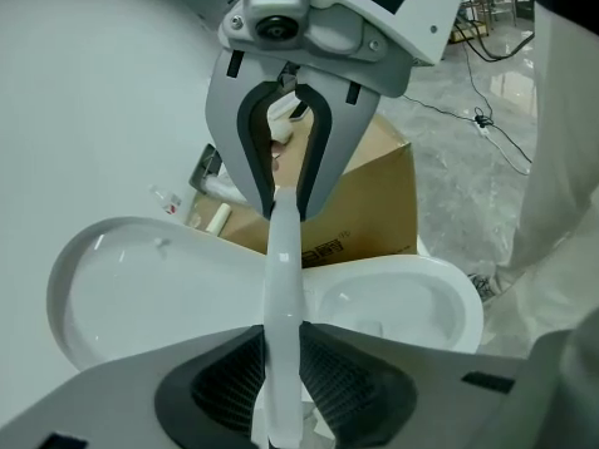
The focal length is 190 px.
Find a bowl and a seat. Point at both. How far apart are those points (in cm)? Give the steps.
Bowl: at (402, 304), depth ≈ 50.4 cm
Seat: at (283, 277), depth ≈ 12.0 cm
Gap across the image ≈ 43.0 cm
Depth gap = 50.4 − 12.0 = 38.4 cm
Straight-line distance = √(gap across the image² + depth gap²) = √(43.0² + 38.4²) = 57.7 cm
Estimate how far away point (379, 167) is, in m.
0.355
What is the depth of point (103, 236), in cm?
29.0
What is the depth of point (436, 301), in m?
0.413
